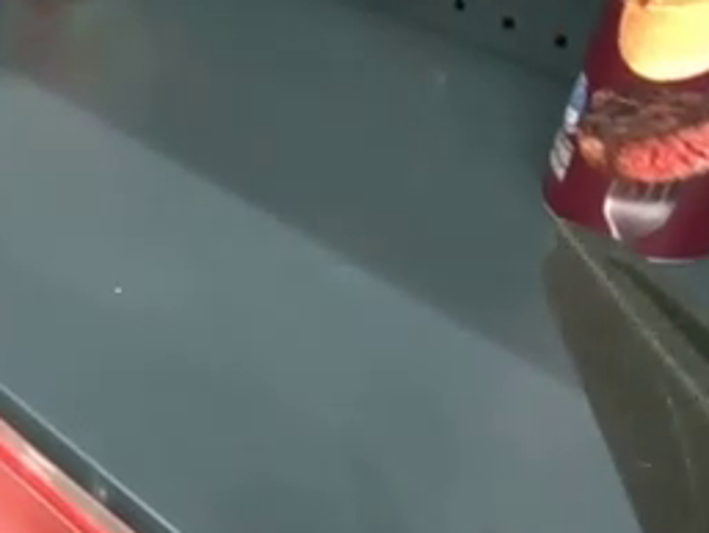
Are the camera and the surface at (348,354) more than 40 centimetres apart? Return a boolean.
False
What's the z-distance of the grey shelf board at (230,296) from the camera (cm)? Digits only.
29.2
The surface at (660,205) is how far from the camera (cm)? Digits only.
32.4
